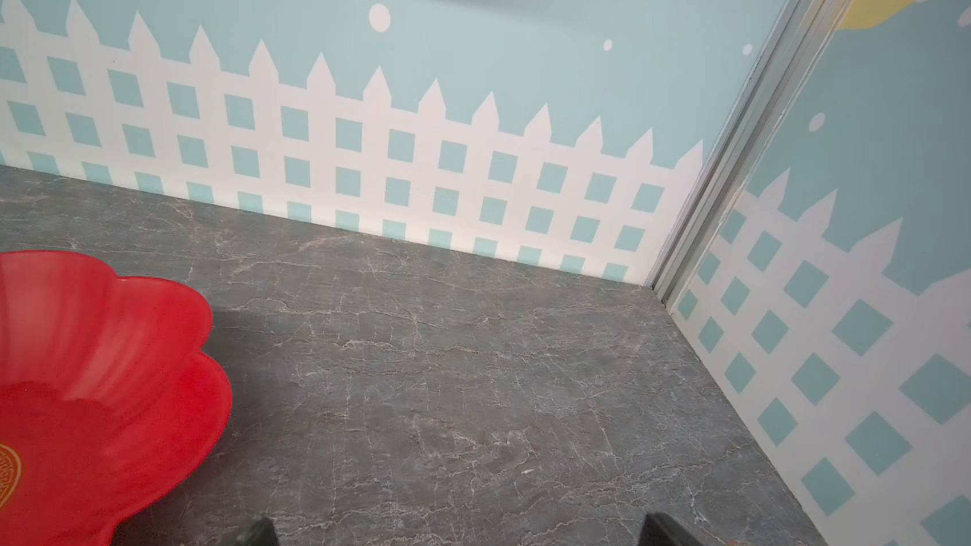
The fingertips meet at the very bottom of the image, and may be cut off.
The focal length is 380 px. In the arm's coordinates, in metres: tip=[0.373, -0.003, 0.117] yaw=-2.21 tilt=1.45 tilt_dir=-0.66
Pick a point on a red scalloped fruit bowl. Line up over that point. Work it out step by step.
Red scalloped fruit bowl: at (76, 397)
Going straight down, the gripper lands: below the picture
Offset right in the picture ≈ -0.205 m
Offset up in the picture ≈ 0.115 m
Picture right, in the arm's axes = (cos(yaw), sin(yaw)) = (cos(-2.21), sin(-2.21)) = (-0.597, -0.803)
Picture up, in the arm's axes = (-sin(yaw), cos(yaw)) = (0.803, -0.597)
Move = offset right * picture right + offset up * picture up = -0.205 * (-0.597, -0.803) + 0.115 * (0.803, -0.597) = (0.215, 0.096) m
New position = tip + move = (0.373, -0.003) + (0.215, 0.096) = (0.588, 0.093) m
Length of the move = sqrt(0.215^2 + 0.096^2) = 0.235 m
Lined up before moving (within 0.02 m)? 0.235 >= 0.02, so no
